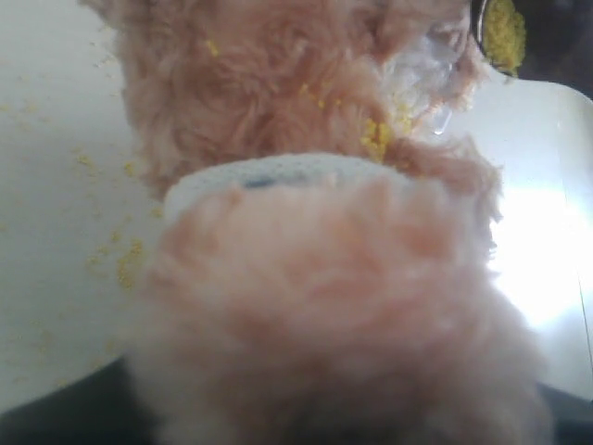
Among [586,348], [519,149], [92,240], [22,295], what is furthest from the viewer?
[586,348]

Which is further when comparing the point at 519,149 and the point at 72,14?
the point at 519,149

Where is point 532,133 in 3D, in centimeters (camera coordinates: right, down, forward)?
(39.6, -11.3, 76.7)

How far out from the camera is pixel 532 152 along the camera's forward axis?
751 mm

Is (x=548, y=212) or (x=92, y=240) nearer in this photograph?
(x=92, y=240)

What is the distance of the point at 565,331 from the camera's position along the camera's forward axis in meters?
0.722

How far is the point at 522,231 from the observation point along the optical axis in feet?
2.170

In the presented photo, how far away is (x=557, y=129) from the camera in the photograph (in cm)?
88.1

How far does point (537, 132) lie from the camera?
2.594 ft

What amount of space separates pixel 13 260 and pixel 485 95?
618mm

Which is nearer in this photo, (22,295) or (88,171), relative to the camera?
(22,295)

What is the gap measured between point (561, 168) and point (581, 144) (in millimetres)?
206

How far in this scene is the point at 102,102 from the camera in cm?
24.3

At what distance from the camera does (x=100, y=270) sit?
0.227 meters

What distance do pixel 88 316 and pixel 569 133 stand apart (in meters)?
1.000

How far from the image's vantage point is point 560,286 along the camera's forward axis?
0.739 metres

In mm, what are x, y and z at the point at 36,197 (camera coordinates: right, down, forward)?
(-119, -2, 212)

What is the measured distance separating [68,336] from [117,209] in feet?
0.211

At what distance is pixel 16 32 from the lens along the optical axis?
0.218 metres

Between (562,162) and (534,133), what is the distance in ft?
0.468

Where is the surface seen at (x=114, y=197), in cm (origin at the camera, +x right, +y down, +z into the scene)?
(-9.4, -0.2, 23.9)

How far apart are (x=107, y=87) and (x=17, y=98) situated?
0.045 metres

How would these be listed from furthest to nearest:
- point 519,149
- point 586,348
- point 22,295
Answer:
1. point 586,348
2. point 519,149
3. point 22,295
